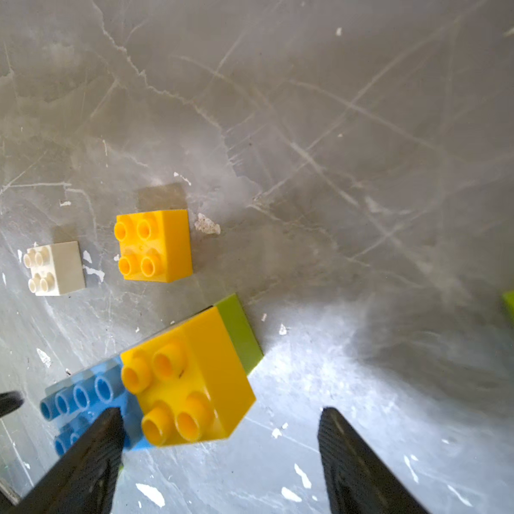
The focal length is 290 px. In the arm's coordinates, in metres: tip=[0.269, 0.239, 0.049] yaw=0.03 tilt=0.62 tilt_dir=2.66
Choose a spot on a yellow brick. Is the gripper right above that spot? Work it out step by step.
Yellow brick: pixel (183, 372)
Going straight down, the gripper lands at: (219, 423)
Error right in the picture ≈ -0.009 m
Error up in the picture ≈ 0.017 m
Picture right, in the arm's axes = (cos(yaw), sin(yaw)) = (cos(0.03), sin(0.03)) = (1.000, 0.030)
Picture up, in the arm's axes = (-sin(yaw), cos(yaw)) = (-0.030, 1.000)
Move = error right × picture right + error up × picture up = -0.009 × (1.000, 0.030) + 0.017 × (-0.030, 1.000) = (-0.010, 0.017) m
Target = tip + move = (0.269, 0.239) + (-0.010, 0.017) = (0.259, 0.256) m
Distance to move = √((-0.010)² + 0.017²) = 0.01972 m
Lined up (within 0.02 m)? 0.01972 < 0.02, so yes
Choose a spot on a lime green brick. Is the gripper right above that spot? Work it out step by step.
Lime green brick: pixel (231, 311)
Going straight down, the gripper lands at: (219, 423)
Error right in the picture ≈ -0.014 m, after correcting for the viewing angle (in raw pixels, the point is right of the landing spot)
Error up in the picture ≈ 0.022 m
Picture right, in the arm's axes = (cos(yaw), sin(yaw)) = (cos(0.03), sin(0.03)) = (1.000, 0.030)
Picture up, in the arm's axes = (-sin(yaw), cos(yaw)) = (-0.030, 1.000)
Move = error right × picture right + error up × picture up = -0.014 × (1.000, 0.030) + 0.022 × (-0.030, 1.000) = (-0.015, 0.022) m
Target = tip + move = (0.269, 0.239) + (-0.015, 0.022) = (0.254, 0.261) m
Distance to move = √((-0.015)² + 0.022²) = 0.027 m
Lined up (within 0.02 m)? 0.027 ≥ 0.02, so no
